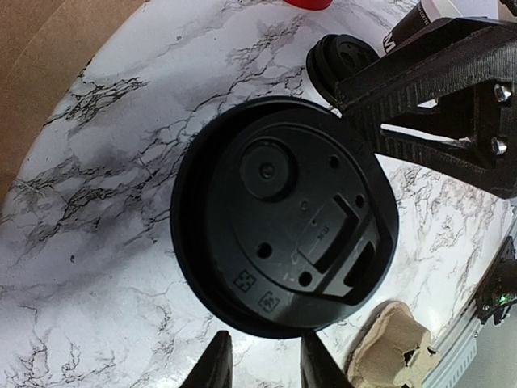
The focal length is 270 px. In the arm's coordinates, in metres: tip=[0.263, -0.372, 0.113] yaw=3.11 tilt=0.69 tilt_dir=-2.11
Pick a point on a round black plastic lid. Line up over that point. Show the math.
Round black plastic lid: pixel (284, 220)
Spot straight below the gripper: (213, 294)
Offset right in the picture ≈ -0.001 m
Offset up in the picture ≈ 0.044 m
Picture right, in the arm's axes = (cos(yaw), sin(yaw)) = (cos(3.11), sin(3.11)) = (-1.000, 0.032)
Picture up, in the arm's axes = (-sin(yaw), cos(yaw)) = (-0.032, -1.000)
Move = offset right * picture right + offset up * picture up = -0.001 * (-1.000, 0.032) + 0.044 * (-0.032, -1.000) = (0.000, -0.044) m
Target = tip + move = (0.263, -0.372) + (0.000, -0.044) = (0.263, -0.416) m
Length of the move = sqrt(0.000^2 + (-0.044)^2) = 0.044 m
Lined up to begin with (within 0.02 m)? 0.044 >= 0.02, so no
